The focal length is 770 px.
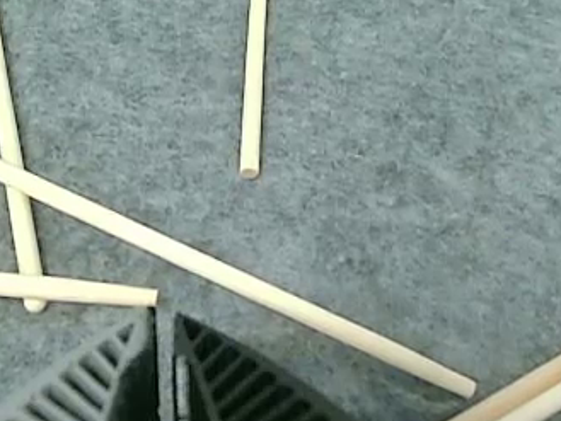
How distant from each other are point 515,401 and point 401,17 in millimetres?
133

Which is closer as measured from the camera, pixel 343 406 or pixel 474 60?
pixel 343 406

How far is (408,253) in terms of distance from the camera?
21.4cm

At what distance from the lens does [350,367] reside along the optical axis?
193mm

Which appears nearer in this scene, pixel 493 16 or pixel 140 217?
pixel 140 217

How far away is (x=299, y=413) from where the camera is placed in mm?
105

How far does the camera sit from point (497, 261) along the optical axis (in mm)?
218

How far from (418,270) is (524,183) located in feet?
0.159

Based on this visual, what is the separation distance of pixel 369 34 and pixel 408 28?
0.049 ft

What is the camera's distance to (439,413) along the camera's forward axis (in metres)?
0.191

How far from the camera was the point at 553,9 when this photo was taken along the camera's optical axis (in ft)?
0.914

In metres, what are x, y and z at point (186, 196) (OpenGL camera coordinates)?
(-0.026, 0.004, -0.211)

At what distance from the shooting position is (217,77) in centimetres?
23.5

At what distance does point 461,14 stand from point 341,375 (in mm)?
142

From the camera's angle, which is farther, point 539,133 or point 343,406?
point 539,133

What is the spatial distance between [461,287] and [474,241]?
1.6 cm

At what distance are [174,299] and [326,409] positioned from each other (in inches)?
3.78

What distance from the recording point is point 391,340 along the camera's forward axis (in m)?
0.199

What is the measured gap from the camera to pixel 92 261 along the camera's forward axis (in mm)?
196

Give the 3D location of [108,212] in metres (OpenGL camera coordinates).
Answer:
(-0.046, 0.000, -0.202)

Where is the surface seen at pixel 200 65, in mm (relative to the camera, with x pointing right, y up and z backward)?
(-25, 45, -236)
